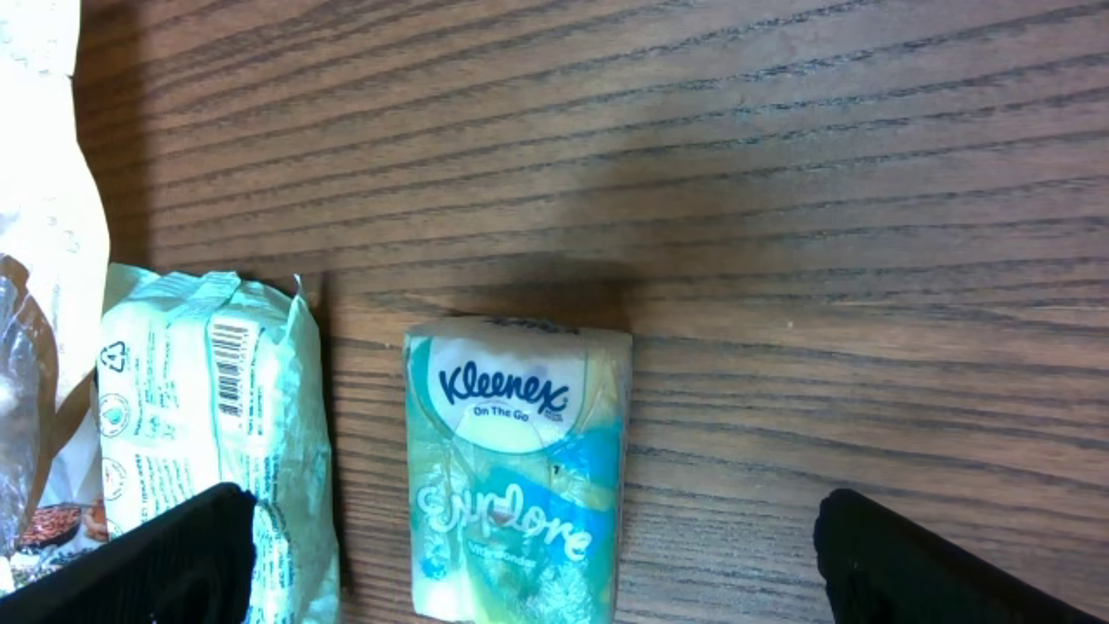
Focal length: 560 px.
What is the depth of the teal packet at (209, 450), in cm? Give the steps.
Real span ≈ 6.8 cm
Endpoints: (102, 457), (328, 443)
Span in the image = √((328 − 102)² + (457 − 443)²) = 226 px
Depth = focal length × real span ÷ span in the image = 560 × 6.8 ÷ 226 = 16.8 cm
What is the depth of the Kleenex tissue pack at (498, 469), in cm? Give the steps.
Real span ≈ 5.0 cm
Endpoints: (409, 469), (621, 469)
Span in the image = 621 − 409 = 212 px
Depth = focal length × real span ÷ span in the image = 560 × 5.0 ÷ 212 = 13.2 cm
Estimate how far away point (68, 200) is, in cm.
15.6
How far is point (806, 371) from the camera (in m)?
0.136
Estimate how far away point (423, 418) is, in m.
0.130
